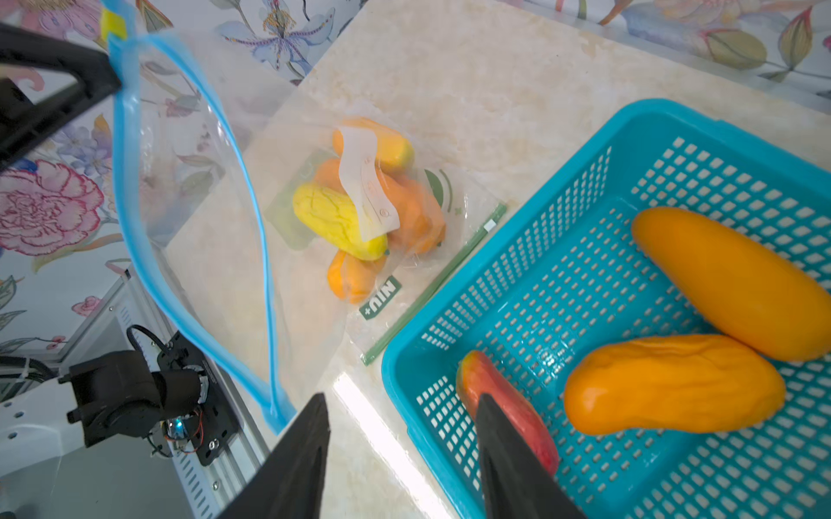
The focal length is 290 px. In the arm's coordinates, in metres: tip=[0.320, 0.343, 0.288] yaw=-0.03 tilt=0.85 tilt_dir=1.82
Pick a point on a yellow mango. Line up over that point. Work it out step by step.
Yellow mango: at (324, 209)
Going straight down, the gripper lands at: (471, 378)
Offset right in the picture ≈ -0.111 m
Offset up in the picture ≈ 0.136 m
Picture right, in the arm's axes = (cos(yaw), sin(yaw)) = (cos(-0.03), sin(-0.03)) = (1.000, -0.030)
Picture up, in the arm's axes = (-sin(yaw), cos(yaw)) = (0.030, 1.000)
Move = offset right × picture right + offset up × picture up = -0.111 × (1.000, -0.030) + 0.136 × (0.030, 1.000) = (-0.107, 0.139) m
Target = tip + move = (0.320, 0.343) + (-0.107, 0.139) = (0.213, 0.482) m
Length of the move = √((-0.107)² + 0.139²) = 0.175 m
Lined up before moving (within 0.02 m)? 0.175 ≥ 0.02, so no
